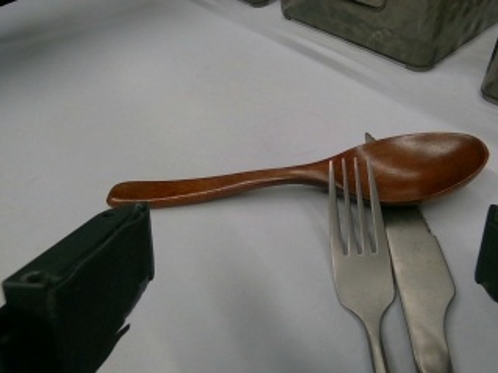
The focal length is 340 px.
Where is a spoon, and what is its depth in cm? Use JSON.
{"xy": [386, 166], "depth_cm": 15.0}
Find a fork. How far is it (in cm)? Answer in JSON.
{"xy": [355, 252], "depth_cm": 14.3}
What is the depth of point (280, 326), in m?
0.129
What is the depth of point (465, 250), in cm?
13.7
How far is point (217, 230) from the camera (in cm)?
16.3
